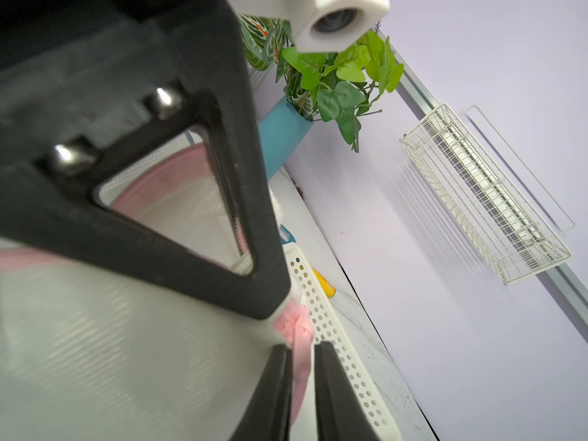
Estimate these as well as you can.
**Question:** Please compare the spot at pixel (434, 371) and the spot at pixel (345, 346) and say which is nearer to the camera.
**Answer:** The spot at pixel (345, 346).

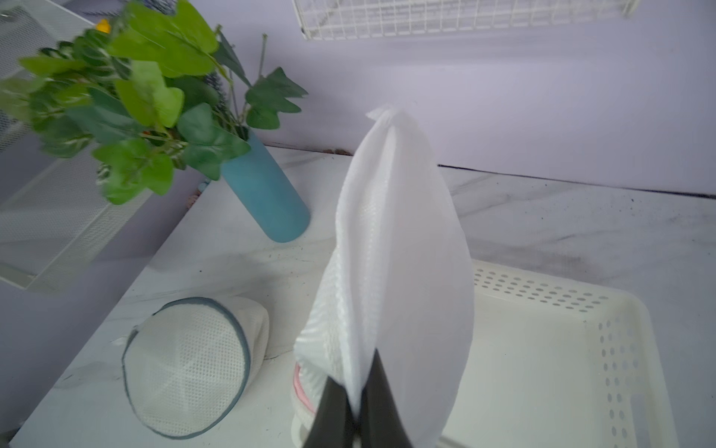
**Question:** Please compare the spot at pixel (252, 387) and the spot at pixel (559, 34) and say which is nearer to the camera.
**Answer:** The spot at pixel (559, 34).

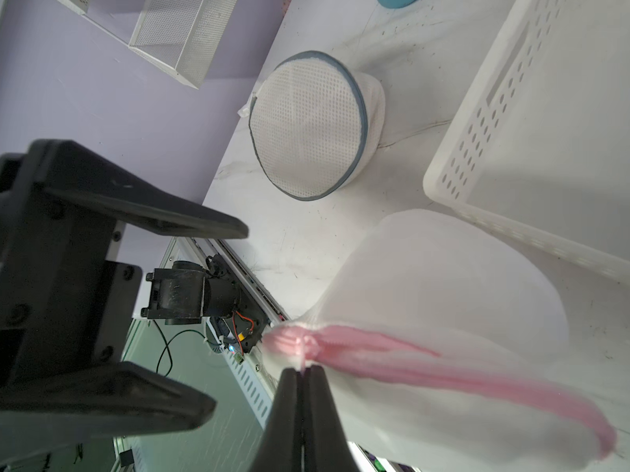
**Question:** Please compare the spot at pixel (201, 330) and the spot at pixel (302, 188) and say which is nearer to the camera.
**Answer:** The spot at pixel (302, 188).

